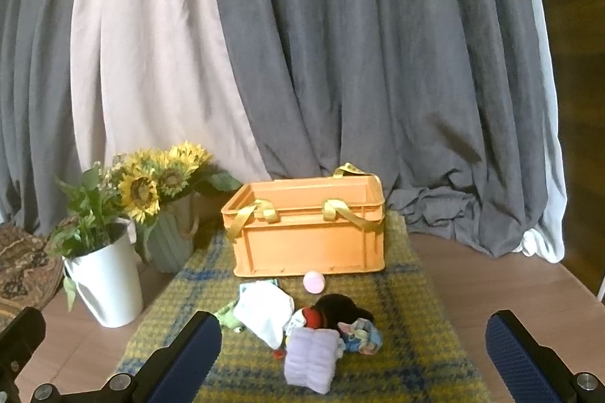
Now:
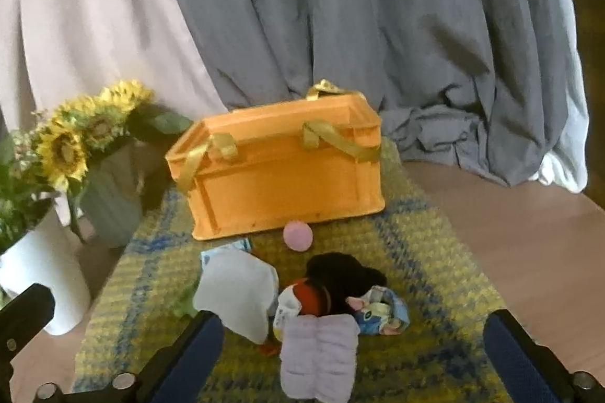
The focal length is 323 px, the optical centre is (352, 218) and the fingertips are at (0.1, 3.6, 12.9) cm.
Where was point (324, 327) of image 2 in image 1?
[317, 334]
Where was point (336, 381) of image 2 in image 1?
[320, 371]
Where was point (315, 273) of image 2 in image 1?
[320, 303]
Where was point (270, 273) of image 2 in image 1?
[288, 301]
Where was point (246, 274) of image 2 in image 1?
[271, 301]
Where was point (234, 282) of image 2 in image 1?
[262, 305]
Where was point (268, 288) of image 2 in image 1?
[285, 312]
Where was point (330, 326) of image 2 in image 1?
[321, 334]
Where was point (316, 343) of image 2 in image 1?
[310, 343]
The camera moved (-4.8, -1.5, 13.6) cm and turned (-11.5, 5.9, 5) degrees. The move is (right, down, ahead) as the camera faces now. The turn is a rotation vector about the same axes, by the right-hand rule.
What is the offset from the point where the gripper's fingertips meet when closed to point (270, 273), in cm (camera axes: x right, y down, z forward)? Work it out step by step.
In image 1: (288, 301)
Lens distortion: too large to triangulate
Depth ≈ 29.2 cm
Right of the camera ≈ -7.7 cm
Down from the camera ≈ 5.2 cm
Offset = (right, down, depth) - fingertips = (-7.7, 5.2, 29.2) - (0.1, 3.6, 12.9) = (-7.8, 1.6, 16.3) cm
Between the fingers? no
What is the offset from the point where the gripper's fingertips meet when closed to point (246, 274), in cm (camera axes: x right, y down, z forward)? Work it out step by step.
In image 1: (271, 301)
Lens distortion: too large to triangulate
Depth ≈ 28.1 cm
Right of the camera ≈ -9.8 cm
Down from the camera ≈ 5.2 cm
Offset = (right, down, depth) - fingertips = (-9.8, 5.2, 28.1) - (0.1, 3.6, 12.9) = (-9.9, 1.6, 15.2) cm
Between the fingers? no
